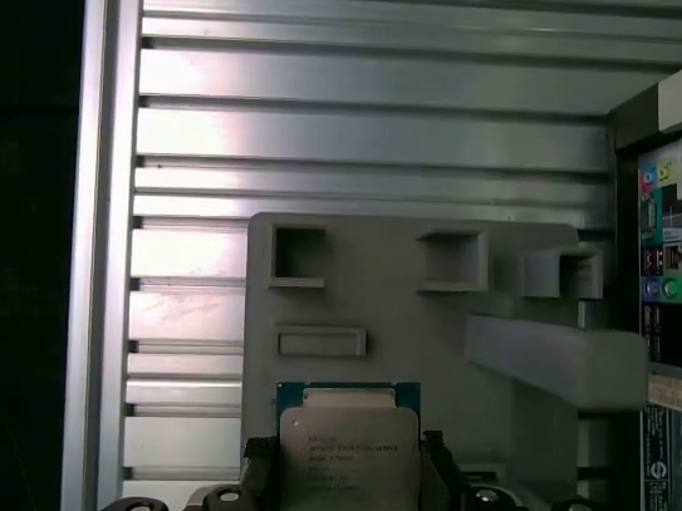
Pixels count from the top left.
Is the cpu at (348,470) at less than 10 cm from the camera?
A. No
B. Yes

A. No

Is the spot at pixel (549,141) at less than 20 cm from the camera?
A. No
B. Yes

A. No

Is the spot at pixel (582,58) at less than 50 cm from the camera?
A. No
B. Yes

B. Yes

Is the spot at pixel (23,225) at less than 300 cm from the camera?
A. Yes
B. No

A. Yes

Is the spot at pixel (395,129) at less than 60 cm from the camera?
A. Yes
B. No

A. Yes

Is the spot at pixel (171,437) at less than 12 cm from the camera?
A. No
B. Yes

A. No

